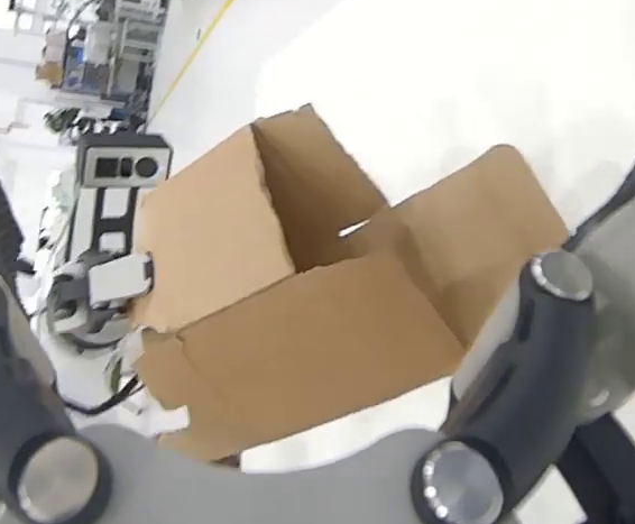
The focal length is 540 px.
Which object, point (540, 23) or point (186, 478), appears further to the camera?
point (540, 23)

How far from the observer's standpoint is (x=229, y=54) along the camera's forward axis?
3.130m

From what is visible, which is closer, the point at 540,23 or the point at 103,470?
the point at 103,470

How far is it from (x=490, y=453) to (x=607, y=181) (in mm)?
233

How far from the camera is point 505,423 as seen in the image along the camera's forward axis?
71 mm

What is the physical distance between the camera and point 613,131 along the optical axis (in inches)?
10.01

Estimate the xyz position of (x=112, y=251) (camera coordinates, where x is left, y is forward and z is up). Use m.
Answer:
(0.154, 0.397, 0.007)

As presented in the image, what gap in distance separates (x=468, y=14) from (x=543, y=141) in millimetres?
114

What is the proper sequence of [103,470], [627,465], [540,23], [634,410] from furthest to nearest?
[540,23]
[634,410]
[627,465]
[103,470]

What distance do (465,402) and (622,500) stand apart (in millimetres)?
28

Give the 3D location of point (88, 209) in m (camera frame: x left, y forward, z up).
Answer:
(0.173, 0.391, 0.038)

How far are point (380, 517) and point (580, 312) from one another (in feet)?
0.122

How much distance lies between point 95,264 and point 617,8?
31.9 cm

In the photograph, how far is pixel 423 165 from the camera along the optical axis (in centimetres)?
39.9

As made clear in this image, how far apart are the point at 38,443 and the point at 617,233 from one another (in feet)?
0.267

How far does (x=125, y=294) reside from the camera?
0.305 metres

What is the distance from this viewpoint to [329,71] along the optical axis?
0.550 metres

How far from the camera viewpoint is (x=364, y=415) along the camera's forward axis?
48.1 centimetres

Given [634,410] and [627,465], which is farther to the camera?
[634,410]

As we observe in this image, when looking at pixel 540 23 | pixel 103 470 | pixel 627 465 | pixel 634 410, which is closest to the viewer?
pixel 103 470

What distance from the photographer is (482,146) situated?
13.34 inches

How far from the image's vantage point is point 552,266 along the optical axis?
8.1cm

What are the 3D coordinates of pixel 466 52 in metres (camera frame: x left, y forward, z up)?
(-0.101, 0.346, 0.140)
